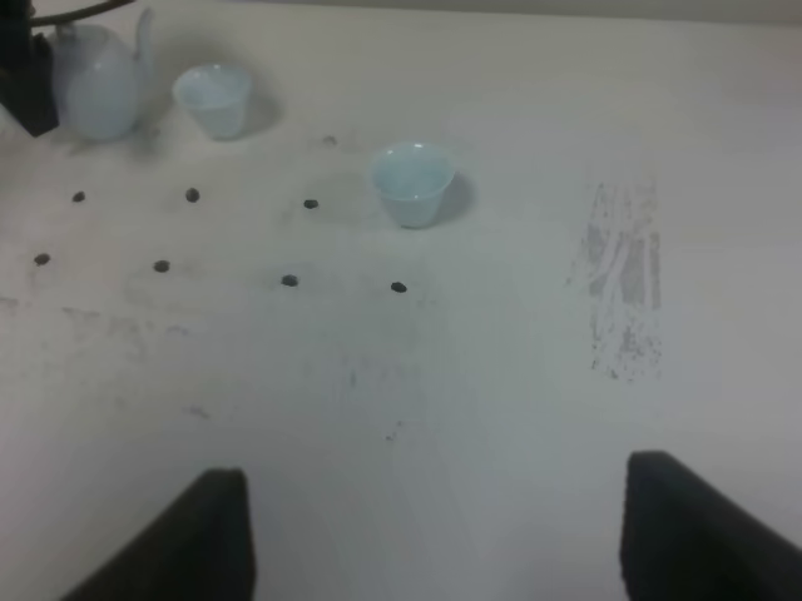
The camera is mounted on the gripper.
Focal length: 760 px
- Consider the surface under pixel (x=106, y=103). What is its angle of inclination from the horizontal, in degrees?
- 82 deg
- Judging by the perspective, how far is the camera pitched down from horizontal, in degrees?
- 48 deg
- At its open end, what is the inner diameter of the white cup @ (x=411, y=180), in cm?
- 4.9 centimeters
